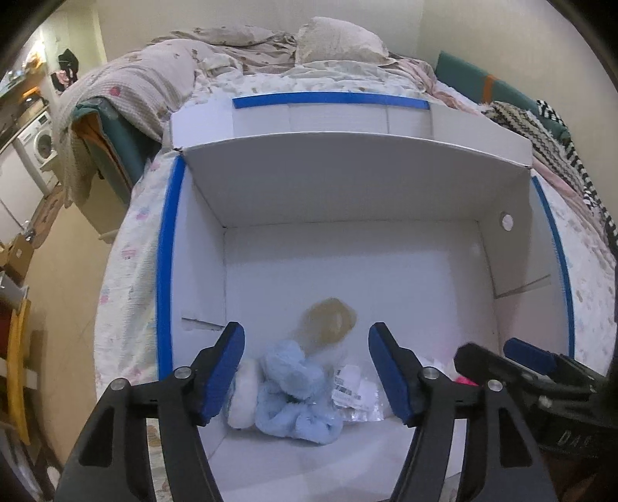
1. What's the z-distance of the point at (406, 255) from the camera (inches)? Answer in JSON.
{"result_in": 9.7}
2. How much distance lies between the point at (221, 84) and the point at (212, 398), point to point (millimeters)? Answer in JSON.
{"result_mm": 921}
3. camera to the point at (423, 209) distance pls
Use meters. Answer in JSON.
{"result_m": 0.235}
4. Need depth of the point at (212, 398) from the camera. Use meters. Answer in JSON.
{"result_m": 0.069}
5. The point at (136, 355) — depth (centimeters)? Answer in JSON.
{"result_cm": 20.7}
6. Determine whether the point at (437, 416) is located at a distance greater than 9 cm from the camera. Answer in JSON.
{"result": false}
